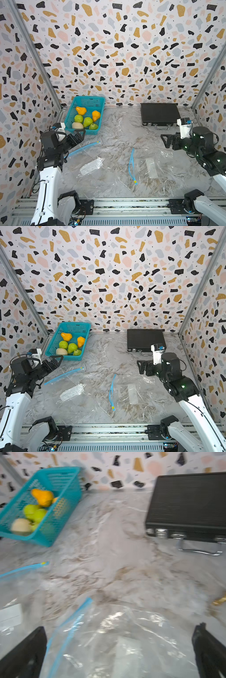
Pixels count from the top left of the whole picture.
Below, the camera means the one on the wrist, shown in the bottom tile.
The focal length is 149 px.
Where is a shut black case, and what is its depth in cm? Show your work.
Pixel: (209, 502)
Edges: (209, 473), (213, 556)
Span in pixels = √((213 - 209)² + (556 - 473)²) = 83 px
Physical span ≈ 22.7 cm
Distance = focal length × physical span / span in pixels = 149 × 22.7 / 83 = 40.8 cm
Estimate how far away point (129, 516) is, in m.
0.523
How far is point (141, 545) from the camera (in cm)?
45.0
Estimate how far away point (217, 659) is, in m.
0.072
